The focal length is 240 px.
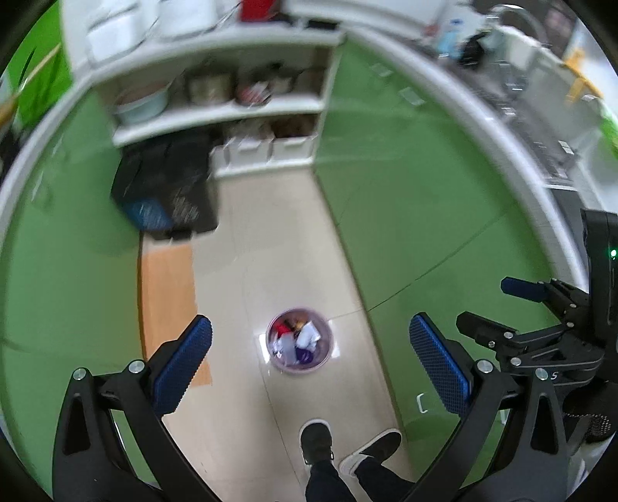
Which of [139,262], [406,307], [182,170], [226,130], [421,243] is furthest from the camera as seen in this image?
[226,130]

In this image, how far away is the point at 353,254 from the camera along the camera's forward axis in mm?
962

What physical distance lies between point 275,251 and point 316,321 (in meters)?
0.388

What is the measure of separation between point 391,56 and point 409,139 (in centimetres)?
22.7

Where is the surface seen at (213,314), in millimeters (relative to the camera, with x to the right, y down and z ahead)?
(-381, 255, 869)

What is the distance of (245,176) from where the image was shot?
117.1 centimetres

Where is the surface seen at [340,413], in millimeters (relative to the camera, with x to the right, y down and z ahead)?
(125, 632, 755)

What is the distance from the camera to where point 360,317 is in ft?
3.111

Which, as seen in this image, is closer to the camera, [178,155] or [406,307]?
[406,307]

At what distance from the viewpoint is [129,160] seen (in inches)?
27.89

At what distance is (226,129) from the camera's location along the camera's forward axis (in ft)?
3.274

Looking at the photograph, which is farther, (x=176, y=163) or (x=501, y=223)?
(x=176, y=163)

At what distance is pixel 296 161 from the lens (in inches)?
46.65

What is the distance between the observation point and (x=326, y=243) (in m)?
1.083

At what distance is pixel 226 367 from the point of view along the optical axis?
78.4 cm

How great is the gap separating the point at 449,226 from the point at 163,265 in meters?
1.066

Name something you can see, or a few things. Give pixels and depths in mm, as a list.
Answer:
- beige tiled floor [278,251]: 1032 mm
- black bag [170,193]: 726 mm

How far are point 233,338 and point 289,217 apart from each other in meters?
0.600
